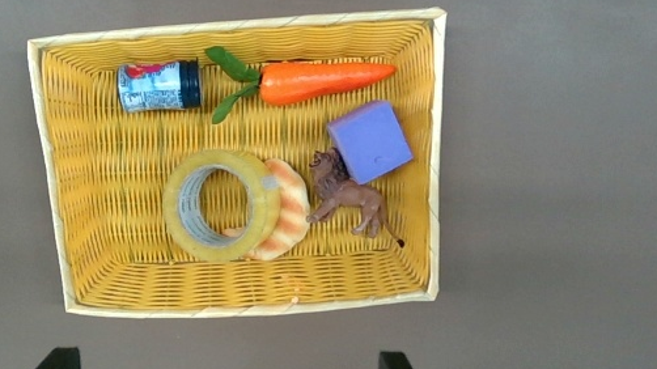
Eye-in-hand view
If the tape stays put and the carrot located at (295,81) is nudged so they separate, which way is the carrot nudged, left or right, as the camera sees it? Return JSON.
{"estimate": "right"}
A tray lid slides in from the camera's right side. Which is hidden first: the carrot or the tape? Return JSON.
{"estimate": "the carrot"}
